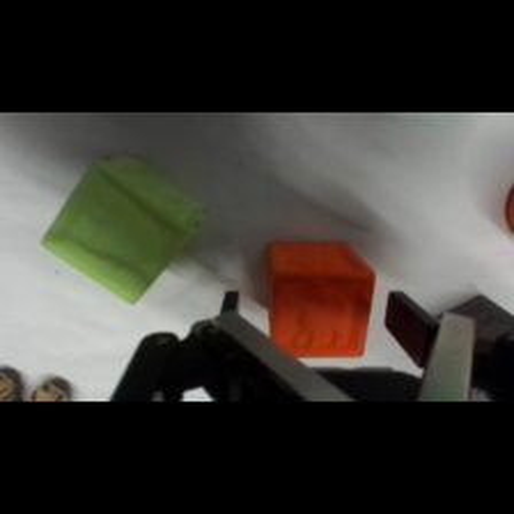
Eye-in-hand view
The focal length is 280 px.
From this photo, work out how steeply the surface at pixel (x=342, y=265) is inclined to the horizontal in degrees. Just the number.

87

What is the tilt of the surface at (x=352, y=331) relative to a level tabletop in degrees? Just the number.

1

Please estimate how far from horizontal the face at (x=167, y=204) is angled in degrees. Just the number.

87

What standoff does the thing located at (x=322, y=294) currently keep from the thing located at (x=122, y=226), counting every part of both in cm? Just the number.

4.3

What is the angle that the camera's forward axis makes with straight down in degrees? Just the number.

20

